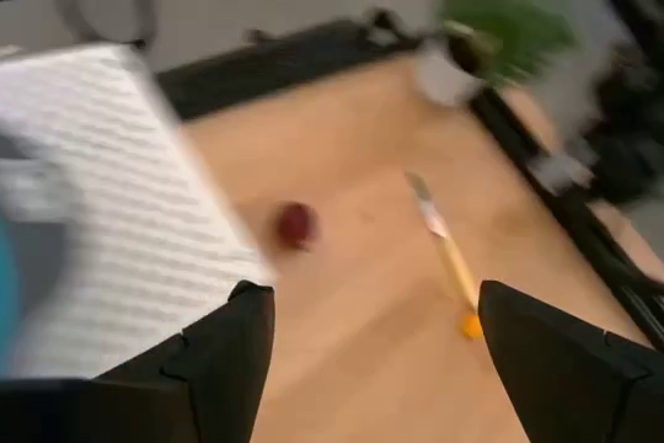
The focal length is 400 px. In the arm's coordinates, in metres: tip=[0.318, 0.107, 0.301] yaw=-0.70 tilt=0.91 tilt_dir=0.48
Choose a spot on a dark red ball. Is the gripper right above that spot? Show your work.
Dark red ball: pixel (295, 222)
Where the gripper would land: (201, 386)
Offset right in the picture ≈ 0.064 m
Offset up in the picture ≈ 0.158 m
Picture right, in the arm's axes = (cos(yaw), sin(yaw)) = (cos(-0.70), sin(-0.70)) = (0.765, -0.644)
Picture up, in the arm's axes = (-sin(yaw), cos(yaw)) = (0.644, 0.765)
Move = offset right × picture right + offset up × picture up = 0.064 × (0.765, -0.644) + 0.158 × (0.644, 0.765) = (0.151, 0.080) m
New position = tip + move = (0.318, 0.107) + (0.151, 0.080) = (0.469, 0.187) m
Distance to move = √(0.151² + 0.080²) = 0.171 m
Lined up (within 0.02 m)? 0.171 ≥ 0.02, so no
